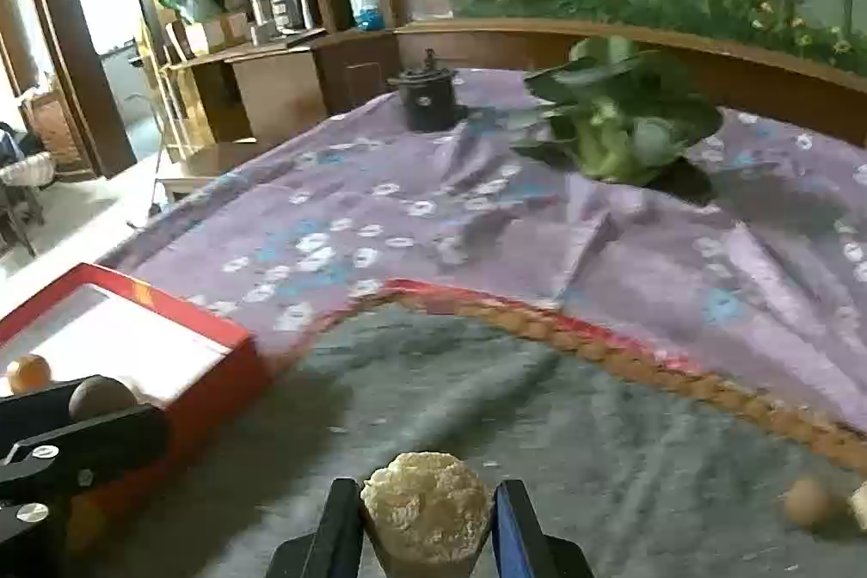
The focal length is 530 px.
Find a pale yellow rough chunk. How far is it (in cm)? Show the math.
Position in the image: (427, 526)
Opposite edges: (365, 519), (489, 519)
Span in pixels = 489 − 365 = 124 px
Real span ≈ 2.7 cm
Depth = focal length × real span / span in pixels = 530 × 2.7 / 124 = 11.5 cm
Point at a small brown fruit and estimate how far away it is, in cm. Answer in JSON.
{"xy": [807, 501], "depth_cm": 15.8}
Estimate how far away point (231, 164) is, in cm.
140.6
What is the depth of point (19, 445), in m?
0.10
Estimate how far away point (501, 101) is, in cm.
56.5
